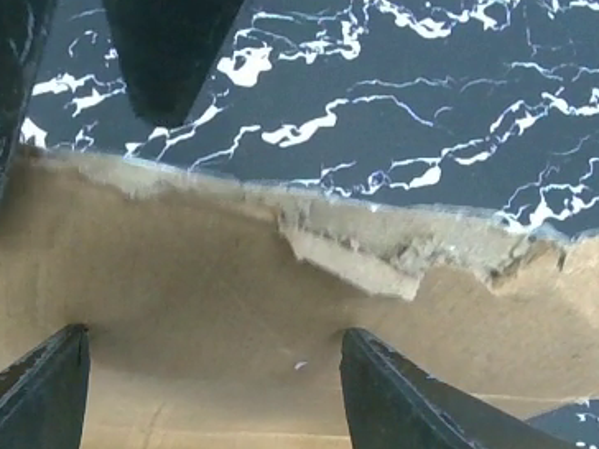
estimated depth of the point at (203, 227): 5in.
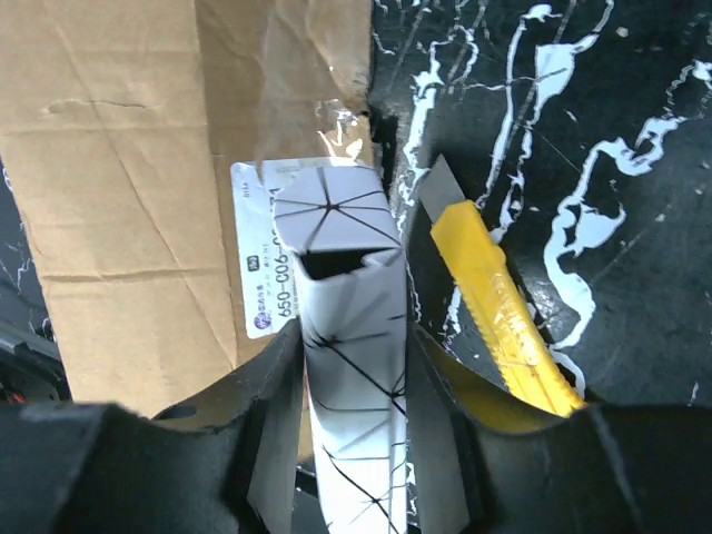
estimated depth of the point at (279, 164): 7in.
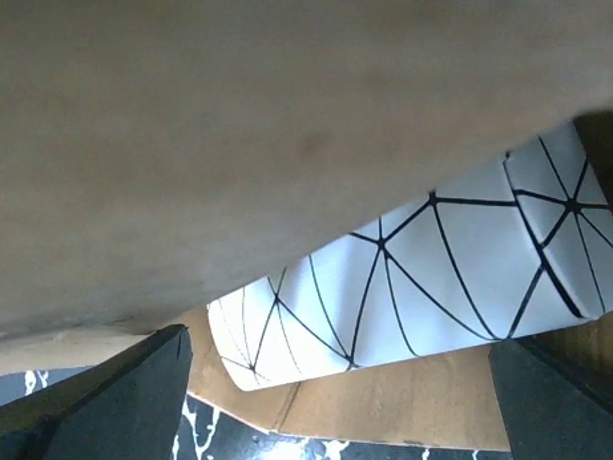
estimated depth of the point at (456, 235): 4in.
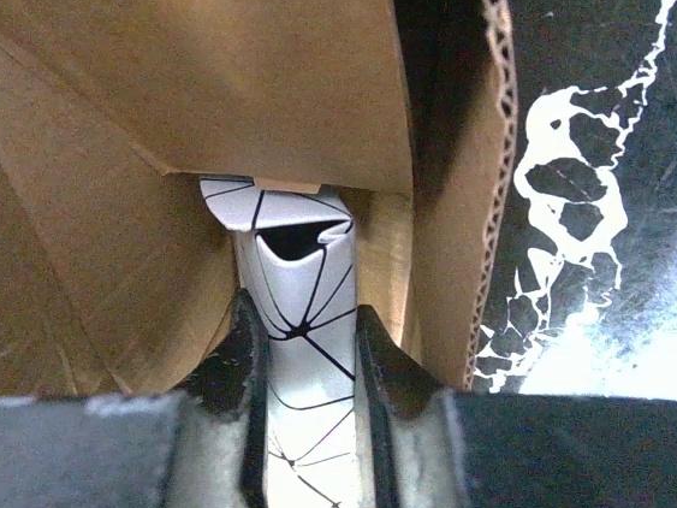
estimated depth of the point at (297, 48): 3in.
